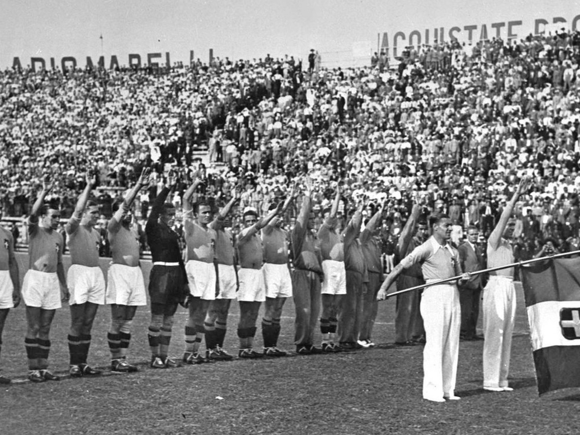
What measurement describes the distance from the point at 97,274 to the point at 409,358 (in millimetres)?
4542

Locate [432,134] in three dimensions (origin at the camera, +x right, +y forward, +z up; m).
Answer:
(4.92, 34.72, 2.87)

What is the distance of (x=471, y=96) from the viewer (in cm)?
3626

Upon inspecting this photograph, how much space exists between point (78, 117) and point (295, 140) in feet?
44.2

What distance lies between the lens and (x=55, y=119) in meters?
47.0

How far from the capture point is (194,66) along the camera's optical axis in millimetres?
49534

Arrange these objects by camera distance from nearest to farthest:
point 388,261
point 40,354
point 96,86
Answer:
point 40,354
point 388,261
point 96,86

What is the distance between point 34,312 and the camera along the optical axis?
11311mm

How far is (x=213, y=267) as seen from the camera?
13127 mm

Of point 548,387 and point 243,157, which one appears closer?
point 548,387

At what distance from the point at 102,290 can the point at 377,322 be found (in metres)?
8.27

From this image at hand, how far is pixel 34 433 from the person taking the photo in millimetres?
8448

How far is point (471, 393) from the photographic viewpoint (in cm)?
1081

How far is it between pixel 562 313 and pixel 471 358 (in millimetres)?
3525

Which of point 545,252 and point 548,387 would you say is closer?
point 548,387

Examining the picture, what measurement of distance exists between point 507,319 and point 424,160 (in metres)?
22.8

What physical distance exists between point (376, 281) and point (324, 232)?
4.92ft

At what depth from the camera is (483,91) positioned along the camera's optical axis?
36450mm

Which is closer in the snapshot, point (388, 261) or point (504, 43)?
point (388, 261)

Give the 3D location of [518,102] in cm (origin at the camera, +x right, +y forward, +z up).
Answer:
(783, 3442, 393)

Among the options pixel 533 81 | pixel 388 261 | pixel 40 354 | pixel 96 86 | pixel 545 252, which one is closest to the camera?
pixel 40 354

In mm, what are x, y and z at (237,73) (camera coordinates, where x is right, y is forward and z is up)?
(-2461, 46986, 6745)

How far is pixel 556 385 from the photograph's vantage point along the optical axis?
1017 cm
